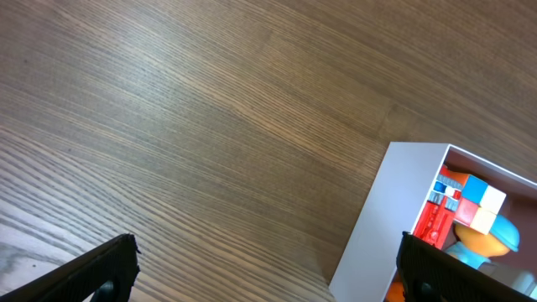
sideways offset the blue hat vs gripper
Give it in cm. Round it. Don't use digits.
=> twenty-six centimetres right
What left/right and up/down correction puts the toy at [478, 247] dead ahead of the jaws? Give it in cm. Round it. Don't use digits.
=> twenty-four centimetres right, sixteen centimetres down
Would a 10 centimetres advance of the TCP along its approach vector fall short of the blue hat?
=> yes
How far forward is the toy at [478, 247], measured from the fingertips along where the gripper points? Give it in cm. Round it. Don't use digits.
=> sixteen centimetres
